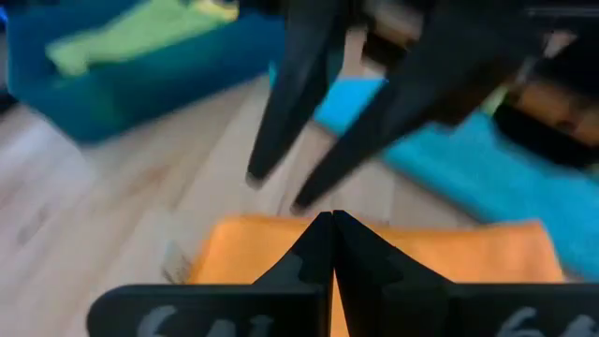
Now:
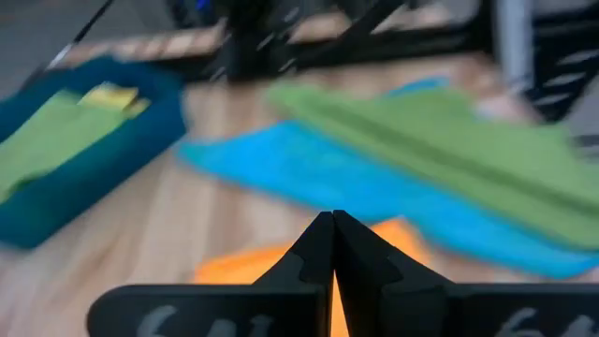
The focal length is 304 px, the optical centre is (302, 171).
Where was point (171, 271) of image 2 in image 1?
[230, 213]
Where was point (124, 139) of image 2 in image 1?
[216, 43]
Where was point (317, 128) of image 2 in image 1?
hidden
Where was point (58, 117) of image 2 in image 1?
[157, 14]
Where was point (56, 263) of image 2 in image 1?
[112, 166]
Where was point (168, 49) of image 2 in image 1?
out of view
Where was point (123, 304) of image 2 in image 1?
on the gripper
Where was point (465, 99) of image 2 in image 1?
out of view
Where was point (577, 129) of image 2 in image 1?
out of view
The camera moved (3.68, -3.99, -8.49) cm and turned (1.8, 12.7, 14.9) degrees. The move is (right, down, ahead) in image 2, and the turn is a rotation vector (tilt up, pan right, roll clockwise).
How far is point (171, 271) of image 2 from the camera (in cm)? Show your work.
Same point in image 1: (230, 213)
Lens distortion: small
Without the rotation = (230, 213) rotated by (-1.8, -12.7, -14.9) degrees = (170, 254)
Shift in y = 254 - 271 = -17 px
Pixels from centre = 254 - 171 = 83 px
Depth = (focal length * move down - pixels from centre * move ahead) / shift = (304 * (-3.99) - 83 * (-8.49)) / (-17) = (-1212.96 - (-704.67)) / (-17) = -508.29 / (-17) = 29.9 cm
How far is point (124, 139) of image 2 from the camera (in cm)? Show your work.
Same point in image 1: (216, 43)
Lens distortion: small
Without the rotation = (216, 43) rotated by (-1.8, -12.7, -14.9) degrees = (106, 79)
Shift in y = 79 - 139 = -60 px
Pixels from centre = 79 - 171 = -92 px
Depth = (focal length * move down - pixels from centre * move ahead) / shift = (304 * (-3.99) - (-92) * (-8.49)) / (-60) = (-1212.96 - 781.08) / (-60) = -1994.04 / (-60) = 33.2 cm
